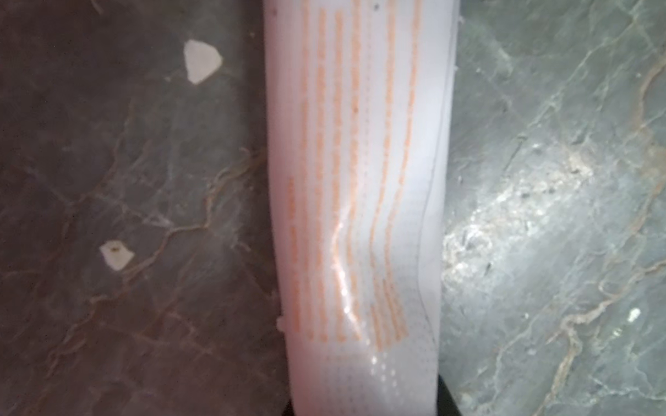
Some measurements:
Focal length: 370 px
What distance separates the spot at [662, 326] from the camera? I need it in mm. Answer in a sentence. Answer: Looking through the camera, the spot at [662, 326] is about 98 millimetres away.
Let me check the distance from the spot at [662, 326] to the spot at [531, 167]. I need it in mm. Answer in a sentence. Answer: The spot at [662, 326] and the spot at [531, 167] sit about 60 millimetres from each other.
dist the spot at [196, 208] to the spot at [162, 149]? I need it in mm. Answer in a sentence. Answer: The estimated distance from the spot at [162, 149] to the spot at [196, 208] is 15 millimetres.
